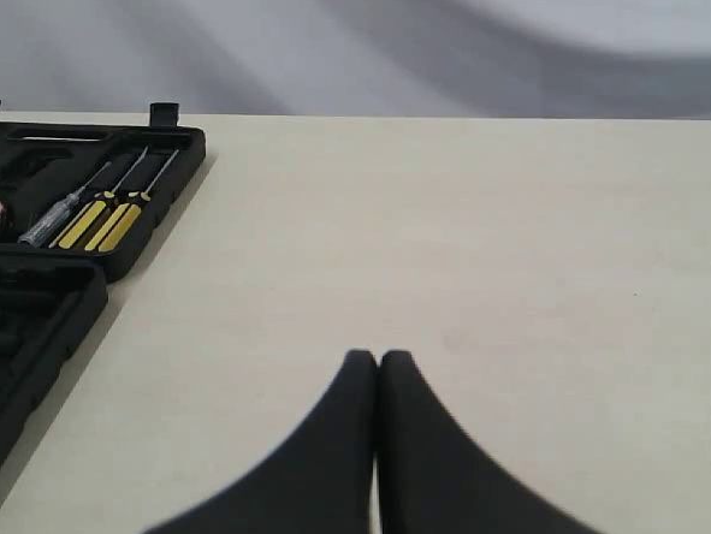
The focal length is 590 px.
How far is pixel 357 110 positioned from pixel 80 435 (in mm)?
651

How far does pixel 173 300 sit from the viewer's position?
0.402m

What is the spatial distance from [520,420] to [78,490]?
223 mm

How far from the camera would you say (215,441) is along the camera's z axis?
0.312 metres

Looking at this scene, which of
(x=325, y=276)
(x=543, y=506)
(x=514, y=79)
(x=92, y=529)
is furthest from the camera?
(x=514, y=79)

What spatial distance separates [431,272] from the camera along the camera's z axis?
42.3cm

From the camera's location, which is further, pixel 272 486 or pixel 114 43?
pixel 114 43

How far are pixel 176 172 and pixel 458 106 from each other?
1.571 feet

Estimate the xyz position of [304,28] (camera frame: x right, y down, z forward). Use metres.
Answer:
(-0.069, -0.328, 0.806)

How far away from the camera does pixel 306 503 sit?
0.213 ft

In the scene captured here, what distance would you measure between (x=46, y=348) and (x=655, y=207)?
45.5 cm

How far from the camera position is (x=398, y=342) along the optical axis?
36.9cm

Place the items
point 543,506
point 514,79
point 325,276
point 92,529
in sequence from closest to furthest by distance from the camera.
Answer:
point 543,506
point 92,529
point 325,276
point 514,79

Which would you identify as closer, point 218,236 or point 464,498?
point 464,498

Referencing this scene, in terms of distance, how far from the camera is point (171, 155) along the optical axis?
529 millimetres

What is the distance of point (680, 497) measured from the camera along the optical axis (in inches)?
11.21

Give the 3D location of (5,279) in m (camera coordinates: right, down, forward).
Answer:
(-0.220, 0.008, 0.379)

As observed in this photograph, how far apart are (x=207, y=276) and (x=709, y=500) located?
0.321 m

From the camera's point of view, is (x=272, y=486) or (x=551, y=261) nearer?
(x=272, y=486)

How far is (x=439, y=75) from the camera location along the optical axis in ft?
2.686

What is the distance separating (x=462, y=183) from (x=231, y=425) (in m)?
0.304

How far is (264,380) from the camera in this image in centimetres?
34.5

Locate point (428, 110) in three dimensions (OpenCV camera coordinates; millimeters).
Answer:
(106, -228, 850)
